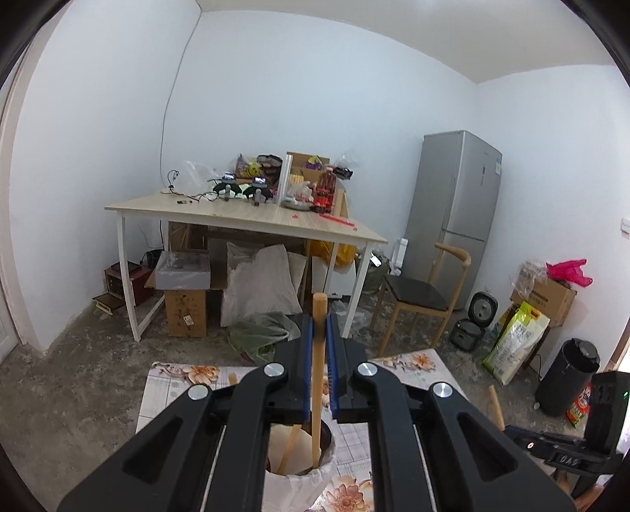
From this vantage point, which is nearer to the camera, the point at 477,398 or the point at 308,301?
the point at 477,398

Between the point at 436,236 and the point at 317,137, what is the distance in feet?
4.458

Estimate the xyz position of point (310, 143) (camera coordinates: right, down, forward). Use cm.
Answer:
(-4.5, -108.2, 196.3)

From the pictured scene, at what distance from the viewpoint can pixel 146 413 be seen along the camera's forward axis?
299 millimetres

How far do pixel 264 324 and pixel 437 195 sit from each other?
1743 millimetres

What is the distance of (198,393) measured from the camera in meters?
0.063

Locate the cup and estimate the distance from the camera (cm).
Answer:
(303,461), 18.8 cm

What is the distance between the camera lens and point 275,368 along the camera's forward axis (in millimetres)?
80

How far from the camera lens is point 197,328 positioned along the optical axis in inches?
46.47

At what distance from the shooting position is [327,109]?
1875 millimetres

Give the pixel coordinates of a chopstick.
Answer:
[317, 355]

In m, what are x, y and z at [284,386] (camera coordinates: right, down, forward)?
(-0.011, 0.041, 0.075)

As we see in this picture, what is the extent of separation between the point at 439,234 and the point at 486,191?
25.23 inches

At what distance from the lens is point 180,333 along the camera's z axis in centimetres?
115.3

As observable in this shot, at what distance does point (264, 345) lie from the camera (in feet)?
3.406

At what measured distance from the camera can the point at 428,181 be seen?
6.533 feet

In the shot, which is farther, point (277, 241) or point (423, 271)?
point (423, 271)

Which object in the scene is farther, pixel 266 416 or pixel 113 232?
pixel 113 232

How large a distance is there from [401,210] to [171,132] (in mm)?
2388
